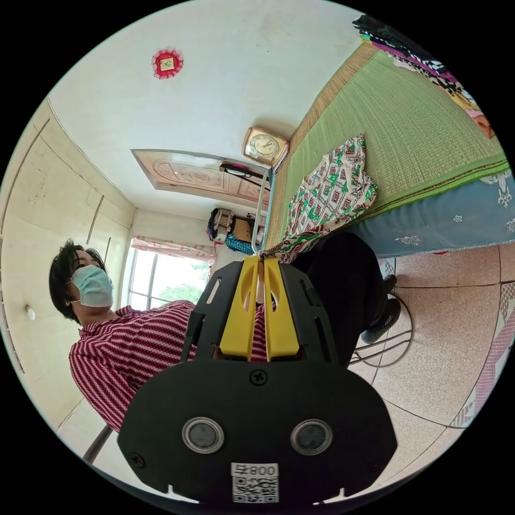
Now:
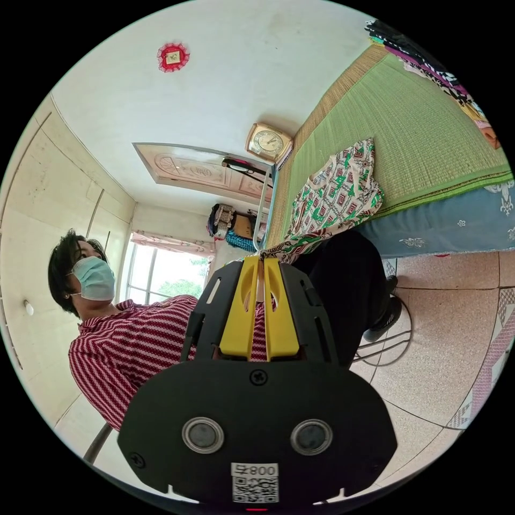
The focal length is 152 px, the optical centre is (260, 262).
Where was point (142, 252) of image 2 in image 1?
[143, 257]
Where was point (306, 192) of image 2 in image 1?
[301, 193]
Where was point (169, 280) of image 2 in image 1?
[170, 285]
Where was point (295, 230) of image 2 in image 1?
[292, 231]
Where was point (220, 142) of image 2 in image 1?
[217, 147]
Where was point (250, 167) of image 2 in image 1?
[247, 171]
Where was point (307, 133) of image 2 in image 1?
[302, 135]
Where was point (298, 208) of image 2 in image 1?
[294, 210]
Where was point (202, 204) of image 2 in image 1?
[201, 208]
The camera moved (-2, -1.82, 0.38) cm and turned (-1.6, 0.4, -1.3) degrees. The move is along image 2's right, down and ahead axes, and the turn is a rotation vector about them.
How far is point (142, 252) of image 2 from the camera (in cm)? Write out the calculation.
Match in image 1: (143, 257)
Lens distortion: too large to triangulate
Estimated depth: about 348.8 cm
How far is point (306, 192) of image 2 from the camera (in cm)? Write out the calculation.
Match in image 1: (301, 193)
Lens distortion: too large to triangulate
Estimated depth: about 79.7 cm
